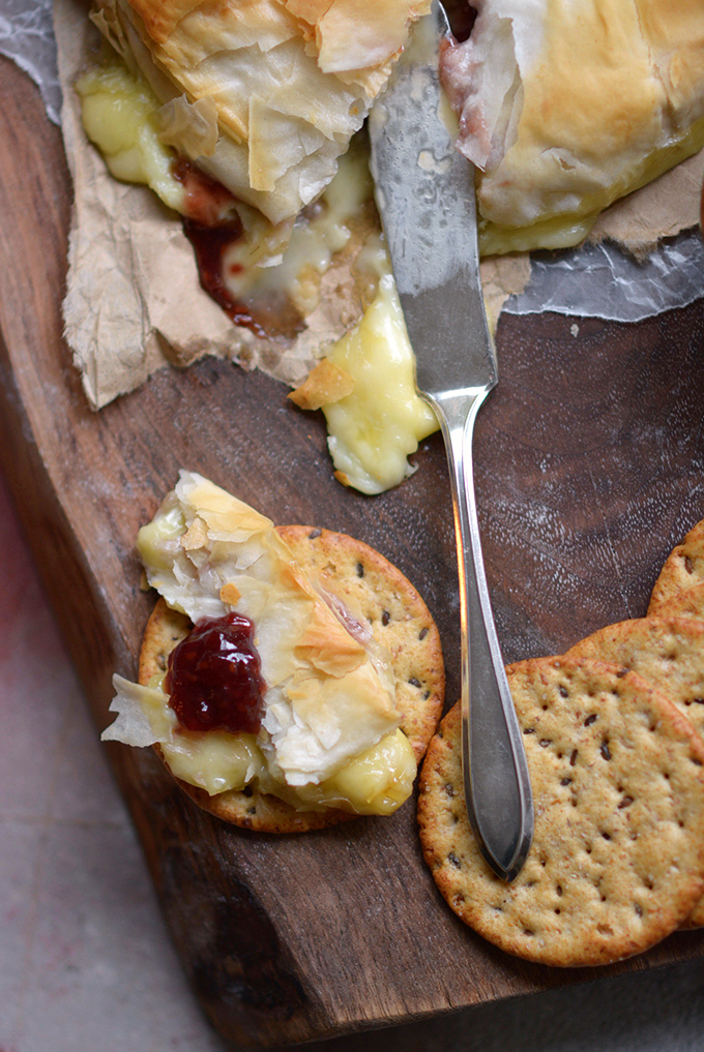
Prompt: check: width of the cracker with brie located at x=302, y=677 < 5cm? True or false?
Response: false

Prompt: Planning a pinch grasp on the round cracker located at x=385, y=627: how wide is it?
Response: 6.7cm

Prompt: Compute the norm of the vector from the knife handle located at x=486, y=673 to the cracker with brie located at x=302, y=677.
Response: 3.8cm

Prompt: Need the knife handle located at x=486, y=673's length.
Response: 10.1cm

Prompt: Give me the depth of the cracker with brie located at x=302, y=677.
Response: 21.0cm

